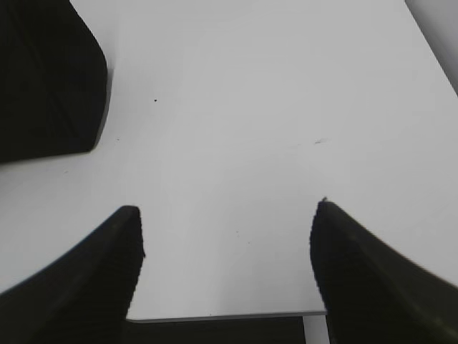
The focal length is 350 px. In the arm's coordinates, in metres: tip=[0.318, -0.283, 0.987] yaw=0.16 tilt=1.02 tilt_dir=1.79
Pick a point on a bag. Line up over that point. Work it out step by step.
Bag: at (46, 78)
Going straight down, the gripper lands at: (246, 333)
Offset right in the picture ≈ -0.186 m
Offset up in the picture ≈ 0.218 m
Picture right, in the arm's axes = (cos(yaw), sin(yaw)) = (cos(0.16), sin(0.16)) = (0.987, 0.159)
Picture up, in the arm's axes = (-sin(yaw), cos(yaw)) = (-0.159, 0.987)
Move = offset right * picture right + offset up * picture up = -0.186 * (0.987, 0.159) + 0.218 * (-0.159, 0.987) = (-0.218, 0.186) m
New position = tip + move = (0.318, -0.283) + (-0.218, 0.186) = (0.100, -0.097) m
Distance to move = sqrt((-0.218)^2 + 0.186^2) = 0.287 m
Lined up to begin with (within 0.02 m)? 0.287 >= 0.02, so no
